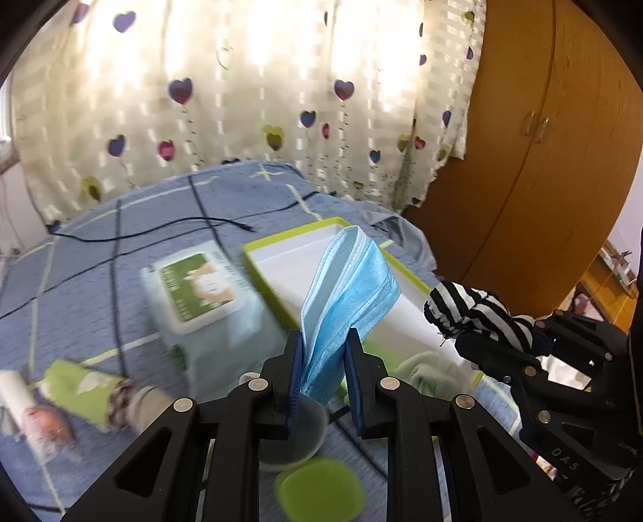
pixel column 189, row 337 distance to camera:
0.153 m
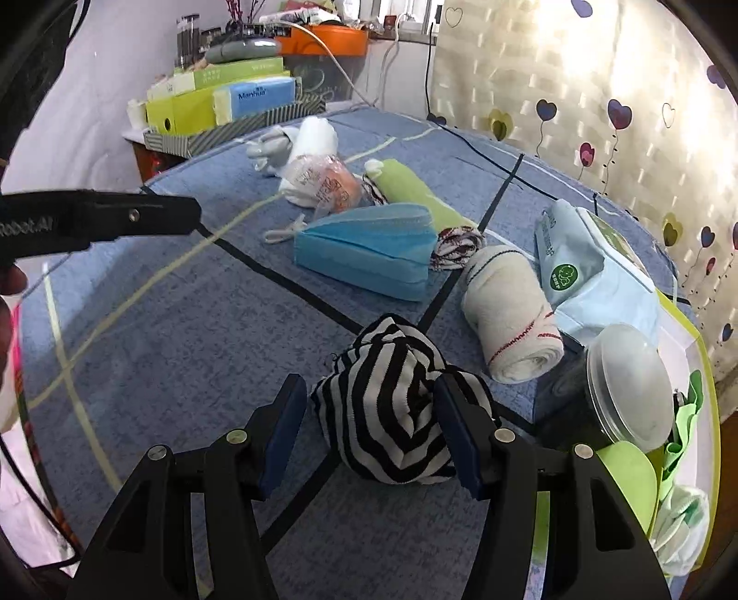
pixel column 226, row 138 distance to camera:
0.315 m
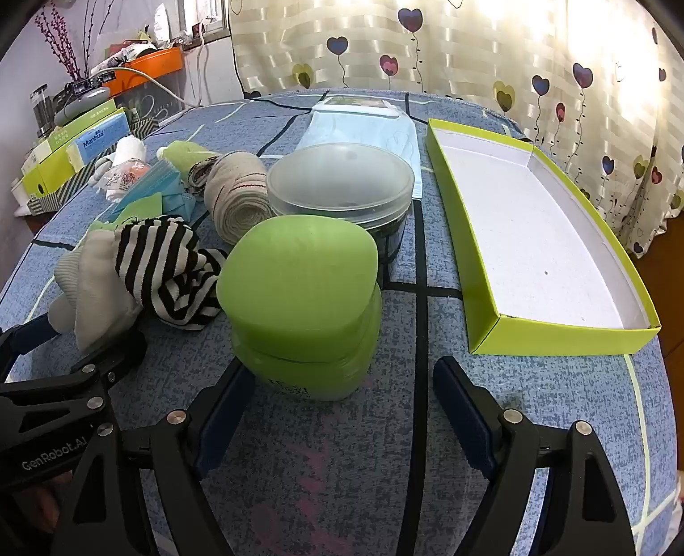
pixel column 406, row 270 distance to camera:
0.147 m
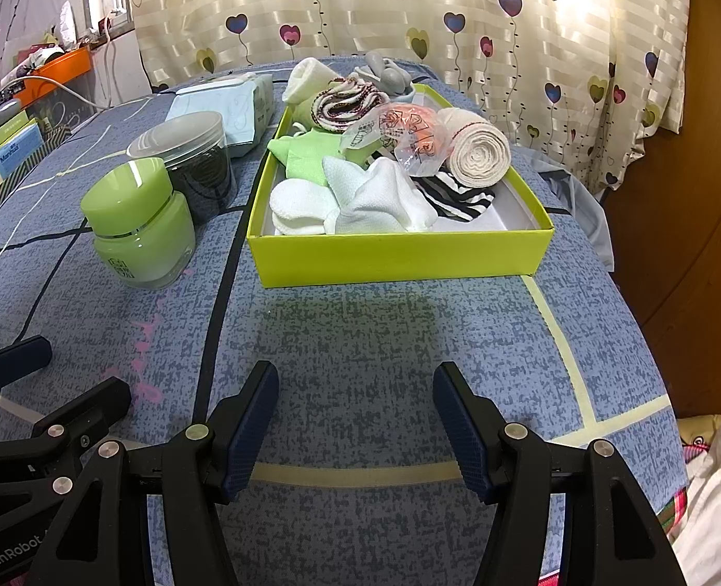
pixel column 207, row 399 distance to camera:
0.108 m
